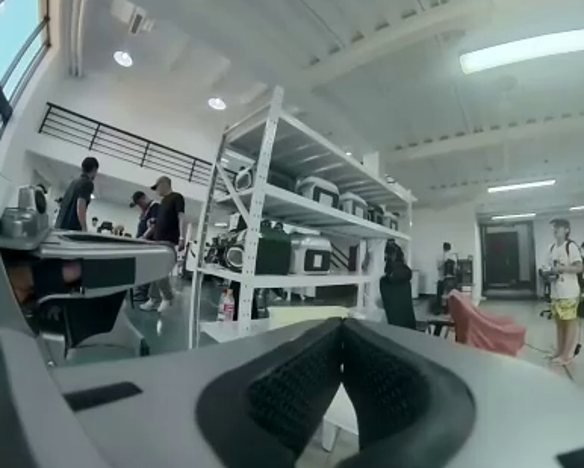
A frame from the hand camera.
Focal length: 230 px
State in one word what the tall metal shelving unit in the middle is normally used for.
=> Storage
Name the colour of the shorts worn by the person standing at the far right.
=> Yellow
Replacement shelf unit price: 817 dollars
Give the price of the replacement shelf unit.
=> 817 dollars
Tell me if the surface at (295, 47) is beyond 80 centimeters from the camera. (Y/N)
=> Y
What's the distance from my viewpoint to the pink chair @ (487, 326)?
=> About 138 centimeters
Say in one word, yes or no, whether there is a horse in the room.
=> No
Check whether the distance from the camera to the surface at (368, 74) exceeds 400 centimeters. (Y/N)
=> N
